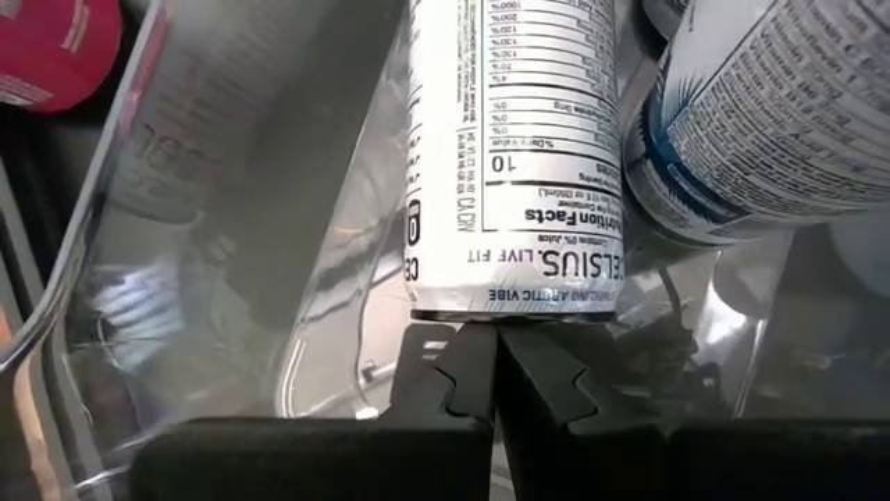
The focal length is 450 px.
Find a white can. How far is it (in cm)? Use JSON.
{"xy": [515, 249], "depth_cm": 9.3}
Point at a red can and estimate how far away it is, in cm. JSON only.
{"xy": [60, 34], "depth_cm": 16.6}
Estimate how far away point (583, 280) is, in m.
0.095
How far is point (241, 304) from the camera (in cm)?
17.6
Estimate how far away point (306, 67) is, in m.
0.184
